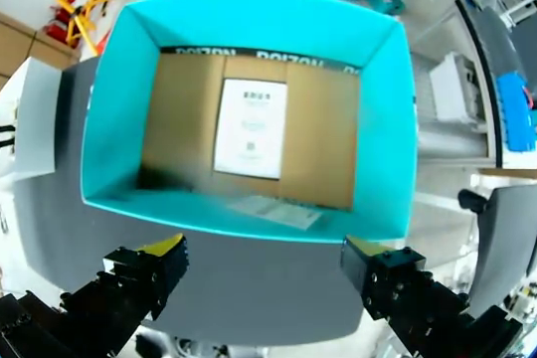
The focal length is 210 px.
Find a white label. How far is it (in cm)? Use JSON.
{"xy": [251, 124], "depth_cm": 34.3}
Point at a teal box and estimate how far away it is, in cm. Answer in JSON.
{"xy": [370, 44], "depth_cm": 25.6}
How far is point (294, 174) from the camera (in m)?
0.34
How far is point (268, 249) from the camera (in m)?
0.35
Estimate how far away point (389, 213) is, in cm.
23.2
